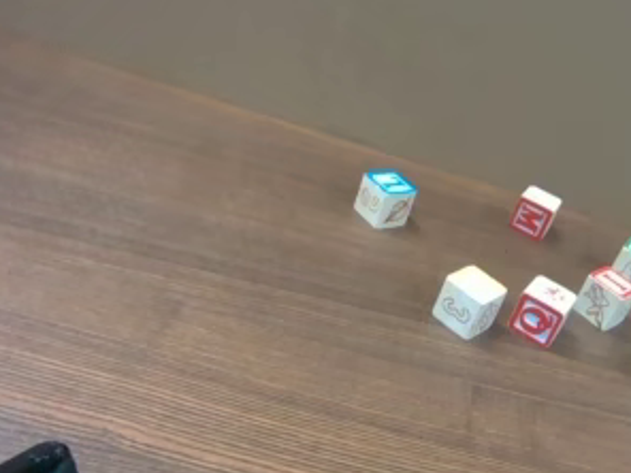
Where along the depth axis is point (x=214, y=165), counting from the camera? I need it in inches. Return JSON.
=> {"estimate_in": 20.7}
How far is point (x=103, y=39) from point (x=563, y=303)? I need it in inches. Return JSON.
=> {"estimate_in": 17.5}
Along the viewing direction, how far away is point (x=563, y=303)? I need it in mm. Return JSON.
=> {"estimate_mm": 420}
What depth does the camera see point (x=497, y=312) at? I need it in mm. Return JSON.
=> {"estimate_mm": 447}
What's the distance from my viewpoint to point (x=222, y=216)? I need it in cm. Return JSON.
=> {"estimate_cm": 46.9}
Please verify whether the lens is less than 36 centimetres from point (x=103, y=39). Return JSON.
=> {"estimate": false}
